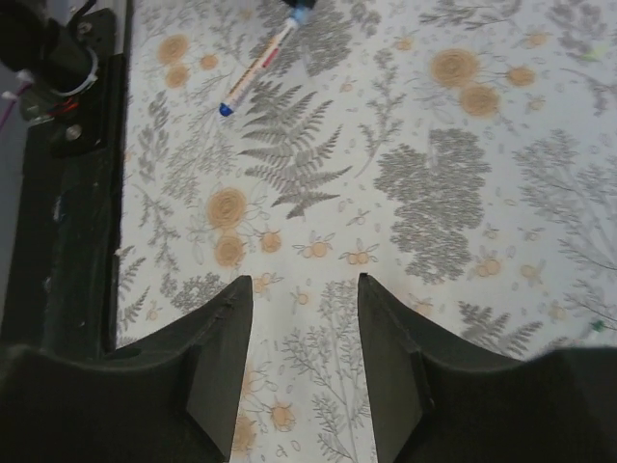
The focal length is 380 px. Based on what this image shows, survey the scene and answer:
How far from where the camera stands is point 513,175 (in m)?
0.292

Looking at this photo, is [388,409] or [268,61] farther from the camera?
[268,61]

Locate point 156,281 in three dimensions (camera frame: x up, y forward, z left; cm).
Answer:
(-4.2, 34.7, 14.0)

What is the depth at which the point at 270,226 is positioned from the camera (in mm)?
333

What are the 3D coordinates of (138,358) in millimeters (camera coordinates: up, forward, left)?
(-23, 71, 32)

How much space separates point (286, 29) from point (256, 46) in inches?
3.93

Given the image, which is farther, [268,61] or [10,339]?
[10,339]

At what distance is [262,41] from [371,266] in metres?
0.264

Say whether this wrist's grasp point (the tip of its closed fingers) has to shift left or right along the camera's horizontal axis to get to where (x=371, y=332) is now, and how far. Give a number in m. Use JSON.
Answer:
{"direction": "right", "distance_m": 0.021}

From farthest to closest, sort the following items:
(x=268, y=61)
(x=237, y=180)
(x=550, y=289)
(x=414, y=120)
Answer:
(x=237, y=180)
(x=414, y=120)
(x=268, y=61)
(x=550, y=289)

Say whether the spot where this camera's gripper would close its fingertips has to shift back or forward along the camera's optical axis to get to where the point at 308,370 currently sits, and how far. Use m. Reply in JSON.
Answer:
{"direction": "forward", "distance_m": 0.141}

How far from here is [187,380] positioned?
0.071m

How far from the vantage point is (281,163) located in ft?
1.139

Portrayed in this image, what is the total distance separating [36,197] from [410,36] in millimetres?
428

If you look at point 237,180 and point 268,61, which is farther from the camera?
point 237,180

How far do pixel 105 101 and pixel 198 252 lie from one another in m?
0.224

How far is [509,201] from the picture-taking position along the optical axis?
287 millimetres

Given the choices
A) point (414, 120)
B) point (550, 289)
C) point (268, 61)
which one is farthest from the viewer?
point (414, 120)

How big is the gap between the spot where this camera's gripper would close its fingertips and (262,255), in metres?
0.182

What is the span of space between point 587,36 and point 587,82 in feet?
0.143

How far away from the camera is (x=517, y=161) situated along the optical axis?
29.4 centimetres

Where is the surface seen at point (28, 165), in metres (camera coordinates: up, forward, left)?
(0.081, 0.434, 0.325)

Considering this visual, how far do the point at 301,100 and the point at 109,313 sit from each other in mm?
270

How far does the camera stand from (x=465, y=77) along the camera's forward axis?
0.324 metres

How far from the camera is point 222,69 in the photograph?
398 millimetres

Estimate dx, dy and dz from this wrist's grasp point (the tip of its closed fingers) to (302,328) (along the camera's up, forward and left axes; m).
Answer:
(-0.054, 0.152, 0.004)

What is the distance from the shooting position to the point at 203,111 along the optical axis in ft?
1.273
